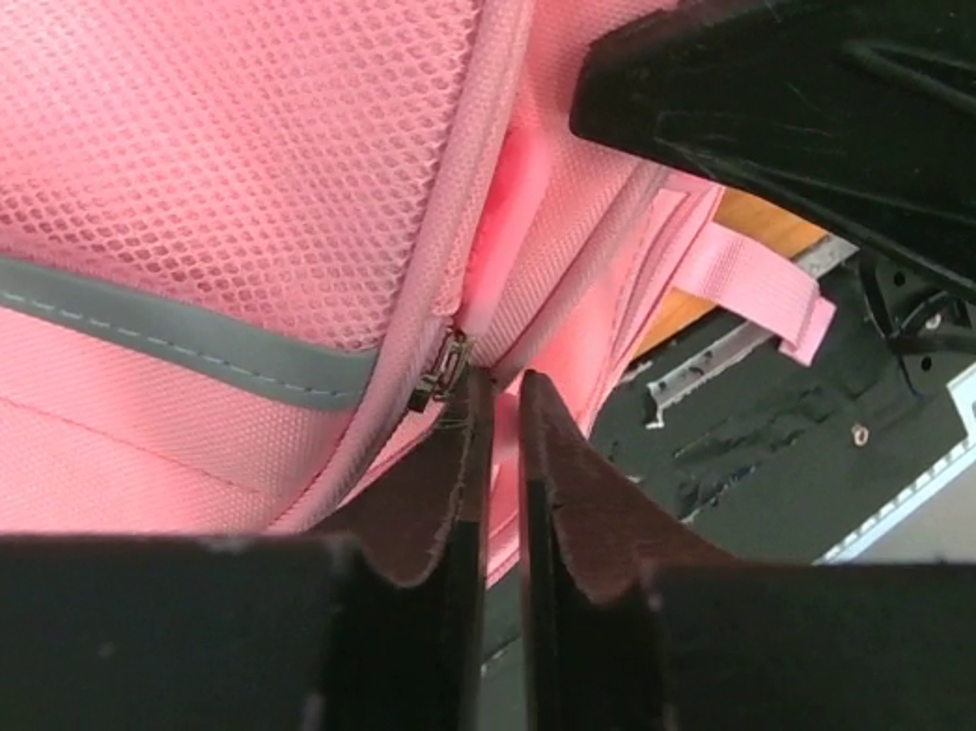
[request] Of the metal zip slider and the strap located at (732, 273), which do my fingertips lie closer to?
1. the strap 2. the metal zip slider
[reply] 2
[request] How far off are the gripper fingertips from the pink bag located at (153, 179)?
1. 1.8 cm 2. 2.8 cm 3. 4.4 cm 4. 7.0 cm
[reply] 4
